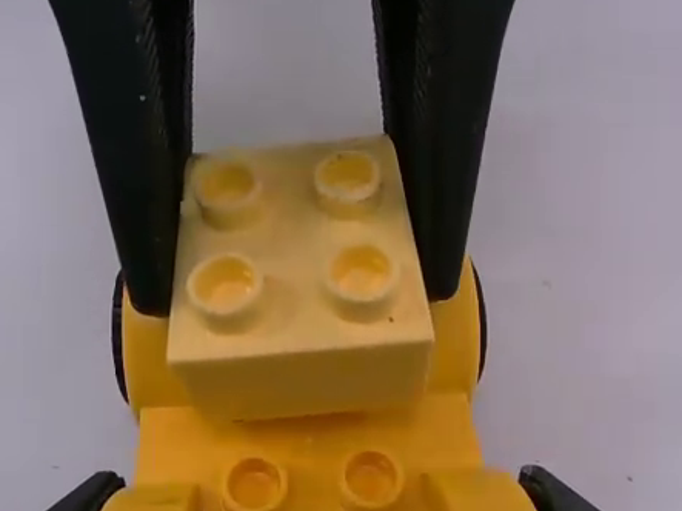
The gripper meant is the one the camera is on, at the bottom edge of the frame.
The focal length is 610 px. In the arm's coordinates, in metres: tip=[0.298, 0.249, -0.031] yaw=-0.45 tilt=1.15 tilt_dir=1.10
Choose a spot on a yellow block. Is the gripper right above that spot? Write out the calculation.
Yellow block: pixel (300, 314)
Going straight down, the gripper lands at: (318, 503)
Gap right in the image ~ -0.003 m
Gap up in the image ~ 0.013 m
Image right, in the arm's axes = (cos(yaw), sin(yaw)) = (cos(-0.45), sin(-0.45)) = (0.900, -0.435)
Image up, in the arm's axes = (-sin(yaw), cos(yaw)) = (0.435, 0.900)
Move = gap right * image right + gap up * image up = -0.003 * (0.900, -0.435) + 0.013 * (0.435, 0.900) = (0.003, 0.013) m
Target = tip + move = (0.298, 0.249) + (0.003, 0.013) = (0.301, 0.262) m
Length of the move = sqrt(0.003**2 + 0.013**2) = 0.013 m
Lined up (within 0.02 m)? 0.013 < 0.02, so yes
